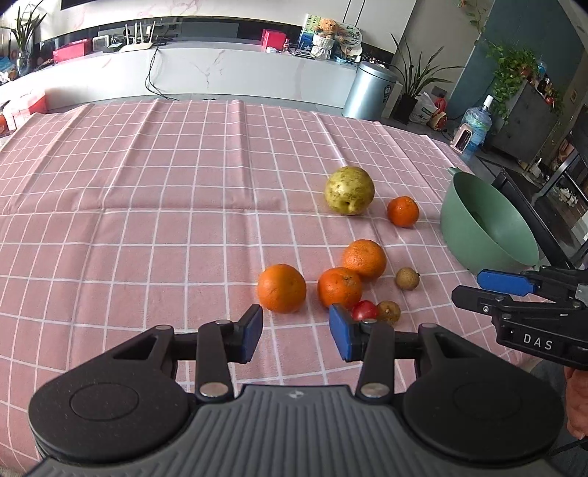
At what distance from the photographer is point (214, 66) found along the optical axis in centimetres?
131.5

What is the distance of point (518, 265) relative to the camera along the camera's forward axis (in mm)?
279

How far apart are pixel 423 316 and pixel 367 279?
0.288 ft

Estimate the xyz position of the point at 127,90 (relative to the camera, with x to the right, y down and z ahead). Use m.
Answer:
(-1.023, -0.949, 1.239)

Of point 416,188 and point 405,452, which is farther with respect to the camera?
point 416,188

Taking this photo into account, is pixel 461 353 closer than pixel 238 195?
Yes

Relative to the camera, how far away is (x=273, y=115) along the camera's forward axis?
0.513 metres

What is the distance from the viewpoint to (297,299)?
0.781 ft

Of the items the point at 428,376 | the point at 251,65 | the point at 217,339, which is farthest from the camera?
the point at 251,65

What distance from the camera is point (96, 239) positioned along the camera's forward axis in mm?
247

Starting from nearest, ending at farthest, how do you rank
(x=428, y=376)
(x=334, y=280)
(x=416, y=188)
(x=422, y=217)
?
(x=428, y=376), (x=334, y=280), (x=422, y=217), (x=416, y=188)

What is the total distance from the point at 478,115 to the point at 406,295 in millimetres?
2495

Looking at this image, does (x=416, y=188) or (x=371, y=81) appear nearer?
(x=416, y=188)

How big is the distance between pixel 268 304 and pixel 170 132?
1.155 feet

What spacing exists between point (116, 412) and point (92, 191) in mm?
343

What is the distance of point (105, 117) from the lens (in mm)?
401

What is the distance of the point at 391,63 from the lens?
170.8 centimetres

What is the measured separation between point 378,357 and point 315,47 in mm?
1942

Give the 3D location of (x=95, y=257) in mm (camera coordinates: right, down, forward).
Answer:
(-212, 12, 234)

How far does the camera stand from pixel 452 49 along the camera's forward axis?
1612mm

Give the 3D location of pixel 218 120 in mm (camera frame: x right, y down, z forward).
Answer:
(-141, -229, 454)

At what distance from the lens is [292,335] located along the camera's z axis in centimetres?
24.2

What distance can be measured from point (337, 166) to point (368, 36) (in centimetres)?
181.8
